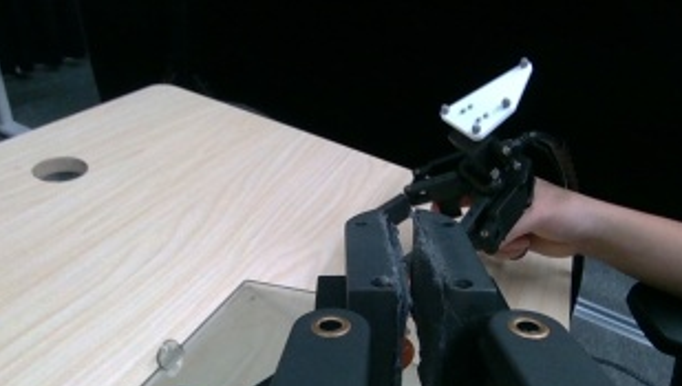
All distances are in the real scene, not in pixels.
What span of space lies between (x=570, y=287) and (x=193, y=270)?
37.4 centimetres

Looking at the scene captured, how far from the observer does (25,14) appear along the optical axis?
2.06 m

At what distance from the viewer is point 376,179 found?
0.58 metres

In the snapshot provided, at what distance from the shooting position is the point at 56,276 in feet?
1.25

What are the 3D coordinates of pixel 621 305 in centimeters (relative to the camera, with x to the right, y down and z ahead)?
(90.7, 36.3, 149.3)

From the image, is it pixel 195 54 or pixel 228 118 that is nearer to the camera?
pixel 228 118

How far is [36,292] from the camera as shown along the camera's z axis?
365mm

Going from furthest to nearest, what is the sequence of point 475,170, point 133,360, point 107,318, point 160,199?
point 160,199, point 475,170, point 107,318, point 133,360

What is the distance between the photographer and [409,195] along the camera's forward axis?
17.05 inches

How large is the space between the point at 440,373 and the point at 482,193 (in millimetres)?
325

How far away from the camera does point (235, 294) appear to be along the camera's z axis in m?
0.39

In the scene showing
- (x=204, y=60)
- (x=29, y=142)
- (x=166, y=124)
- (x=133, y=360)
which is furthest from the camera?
(x=204, y=60)

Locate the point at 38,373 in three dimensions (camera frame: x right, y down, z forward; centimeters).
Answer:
(-19.7, 11.8, 31.0)

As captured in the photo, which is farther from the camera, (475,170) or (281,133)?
(281,133)

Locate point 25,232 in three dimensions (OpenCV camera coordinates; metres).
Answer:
(-0.271, 0.034, 0.417)

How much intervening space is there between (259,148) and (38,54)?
2056 mm

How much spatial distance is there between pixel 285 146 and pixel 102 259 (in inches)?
10.79

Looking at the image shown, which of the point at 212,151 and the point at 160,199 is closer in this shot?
the point at 160,199

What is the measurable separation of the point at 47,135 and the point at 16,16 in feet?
6.20

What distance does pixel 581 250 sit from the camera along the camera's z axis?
428 mm

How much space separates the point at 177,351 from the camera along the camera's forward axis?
335mm

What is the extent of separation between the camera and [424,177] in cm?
43.8

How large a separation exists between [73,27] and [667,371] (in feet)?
8.74
